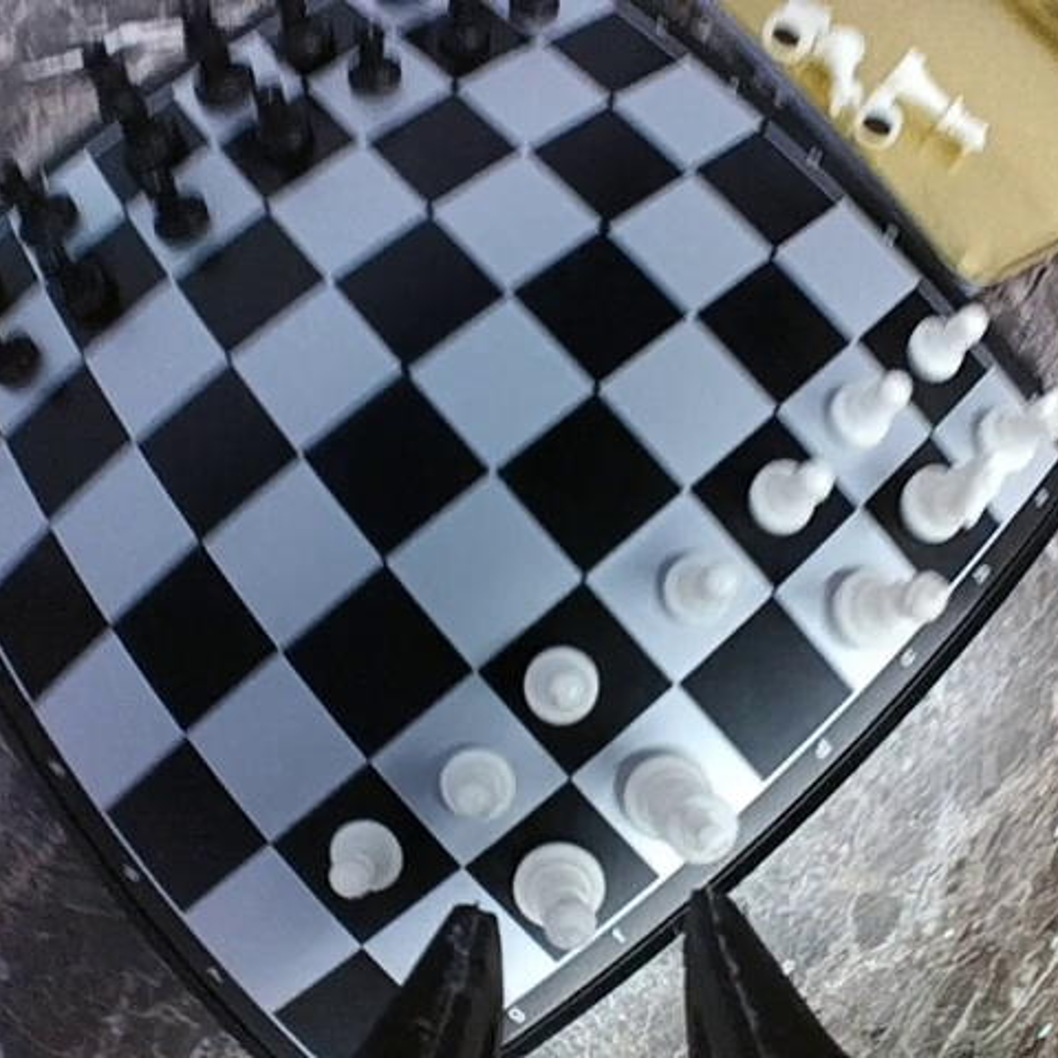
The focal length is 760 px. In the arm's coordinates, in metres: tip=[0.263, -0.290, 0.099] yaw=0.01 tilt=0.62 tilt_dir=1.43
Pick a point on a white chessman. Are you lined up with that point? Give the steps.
White chessman: at (558, 882)
Spot straight below the gripper: (561, 838)
Offset right in the picture: about -0.001 m
Offset up in the picture: about -0.009 m
Picture right, in the arm's axes = (cos(yaw), sin(yaw)) = (cos(0.01), sin(0.01)) = (1.000, 0.010)
Picture up, in the arm's axes = (-sin(yaw), cos(yaw)) = (-0.010, 1.000)
Move = offset right * picture right + offset up * picture up = -0.001 * (1.000, 0.010) + (-0.009) * (-0.010, 1.000) = (-0.001, -0.009) m
New position = tip + move = (0.263, -0.290) + (-0.001, -0.009) = (0.262, -0.299) m
Distance to move = sqrt((-0.001)^2 + (-0.009)^2) = 0.009 m
Lined up (within 0.02 m)? 0.009 < 0.02, so yes
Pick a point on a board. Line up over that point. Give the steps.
Board: at (391, 439)
Spot straight below the gripper: (561, 838)
Offset right in the picture: about -0.038 m
Offset up in the picture: about 0.090 m
Picture right, in the arm's axes = (cos(yaw), sin(yaw)) = (cos(0.01), sin(0.01)) = (1.000, 0.010)
Picture up, in the arm's axes = (-sin(yaw), cos(yaw)) = (-0.010, 1.000)
Move = offset right * picture right + offset up * picture up = -0.038 * (1.000, 0.010) + 0.090 * (-0.010, 1.000) = (-0.039, 0.090) m
New position = tip + move = (0.263, -0.290) + (-0.039, 0.090) = (0.224, -0.200) m
Distance to move = sqrt((-0.039)^2 + 0.090^2) = 0.098 m
Lined up to begin with (within 0.02 m)? 0.098 >= 0.02, so no
